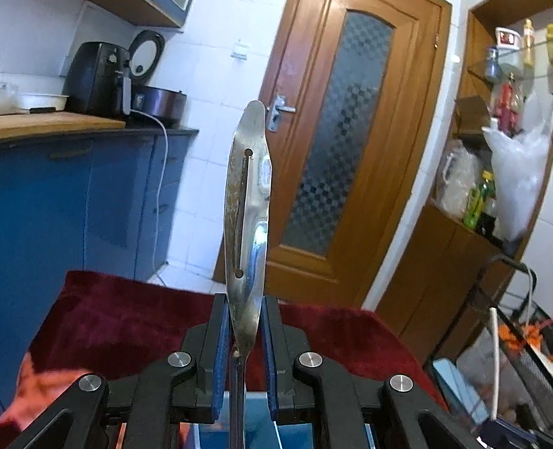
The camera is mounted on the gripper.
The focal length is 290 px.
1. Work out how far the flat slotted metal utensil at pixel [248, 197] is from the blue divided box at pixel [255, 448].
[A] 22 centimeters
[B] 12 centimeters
A
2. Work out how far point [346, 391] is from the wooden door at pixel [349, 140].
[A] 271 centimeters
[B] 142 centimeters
B
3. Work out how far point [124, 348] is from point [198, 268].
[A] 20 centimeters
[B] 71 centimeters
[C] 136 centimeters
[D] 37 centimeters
C
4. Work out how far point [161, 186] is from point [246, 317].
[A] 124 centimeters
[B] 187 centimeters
A
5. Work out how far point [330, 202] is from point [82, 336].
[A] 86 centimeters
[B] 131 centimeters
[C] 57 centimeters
B
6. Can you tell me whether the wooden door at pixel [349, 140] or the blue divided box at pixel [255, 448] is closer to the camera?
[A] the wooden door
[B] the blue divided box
B
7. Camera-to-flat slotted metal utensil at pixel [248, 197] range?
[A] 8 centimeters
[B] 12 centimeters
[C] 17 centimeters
B
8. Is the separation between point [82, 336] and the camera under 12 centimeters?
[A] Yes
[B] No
B
